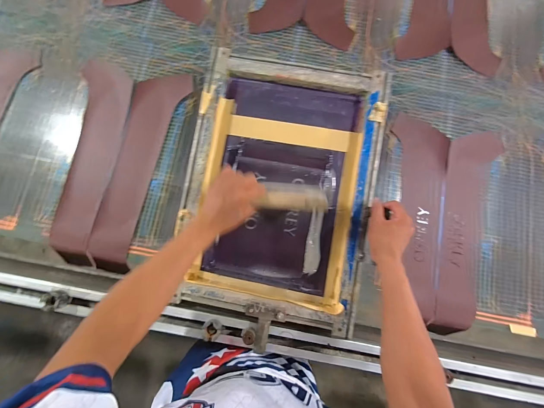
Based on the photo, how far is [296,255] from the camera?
54.2 centimetres

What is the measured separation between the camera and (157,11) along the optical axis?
0.646 m

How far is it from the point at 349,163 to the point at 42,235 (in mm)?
690

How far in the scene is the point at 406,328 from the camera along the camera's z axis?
378 millimetres

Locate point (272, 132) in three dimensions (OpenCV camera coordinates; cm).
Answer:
(0.0, -15.9, 57.0)

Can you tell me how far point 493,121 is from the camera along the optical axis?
2.052ft

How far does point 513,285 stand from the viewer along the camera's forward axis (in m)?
0.562

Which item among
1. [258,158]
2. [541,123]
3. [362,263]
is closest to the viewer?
[362,263]

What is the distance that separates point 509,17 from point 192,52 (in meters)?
0.846

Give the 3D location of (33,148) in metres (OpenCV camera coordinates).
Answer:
(-0.537, -0.124, 0.579)

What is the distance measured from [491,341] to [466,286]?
2.748 feet

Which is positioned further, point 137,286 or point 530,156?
point 530,156

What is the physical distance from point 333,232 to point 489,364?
16.38 inches

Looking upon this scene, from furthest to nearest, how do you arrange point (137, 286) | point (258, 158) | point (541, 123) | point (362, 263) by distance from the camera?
point (541, 123) → point (258, 158) → point (362, 263) → point (137, 286)

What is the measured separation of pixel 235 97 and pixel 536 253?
29.69 inches

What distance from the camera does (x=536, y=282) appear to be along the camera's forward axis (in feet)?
1.840

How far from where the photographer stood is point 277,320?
0.503 m

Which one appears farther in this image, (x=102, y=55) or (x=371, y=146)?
(x=102, y=55)

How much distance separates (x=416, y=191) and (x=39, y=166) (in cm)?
85.9

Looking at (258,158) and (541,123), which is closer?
(258,158)

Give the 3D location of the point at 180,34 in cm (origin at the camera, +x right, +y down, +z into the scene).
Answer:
(-22.9, -42.3, 64.1)

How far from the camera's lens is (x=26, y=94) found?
594 mm

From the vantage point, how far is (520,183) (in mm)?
608
